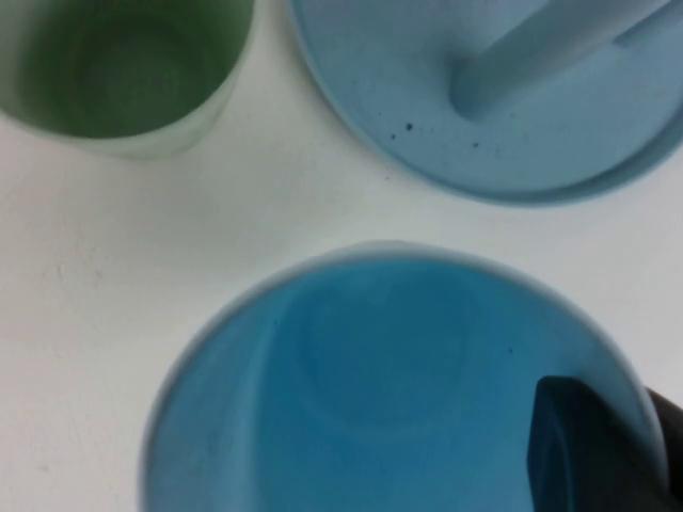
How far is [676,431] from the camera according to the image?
0.09 m

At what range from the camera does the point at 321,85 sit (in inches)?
10.31

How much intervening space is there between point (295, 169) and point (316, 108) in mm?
27

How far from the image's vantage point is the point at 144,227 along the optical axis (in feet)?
0.84

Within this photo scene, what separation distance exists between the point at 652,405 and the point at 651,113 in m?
0.23

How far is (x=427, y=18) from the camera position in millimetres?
277

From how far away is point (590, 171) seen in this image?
0.28 metres

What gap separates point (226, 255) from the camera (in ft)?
0.85

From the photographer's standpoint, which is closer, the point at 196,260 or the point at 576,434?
the point at 576,434

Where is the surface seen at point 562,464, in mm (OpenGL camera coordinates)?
(33, -29, -95)

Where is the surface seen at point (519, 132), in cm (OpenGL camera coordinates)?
(7.8, 5.6, -27.7)

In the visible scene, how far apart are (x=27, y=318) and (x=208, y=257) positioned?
71 millimetres

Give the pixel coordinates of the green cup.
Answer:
(123, 69)

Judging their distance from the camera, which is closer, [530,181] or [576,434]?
[576,434]

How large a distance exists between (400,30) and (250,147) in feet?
0.27

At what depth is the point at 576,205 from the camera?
281 millimetres

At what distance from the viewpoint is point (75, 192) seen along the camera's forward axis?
253 mm

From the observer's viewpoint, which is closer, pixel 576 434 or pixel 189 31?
pixel 576 434
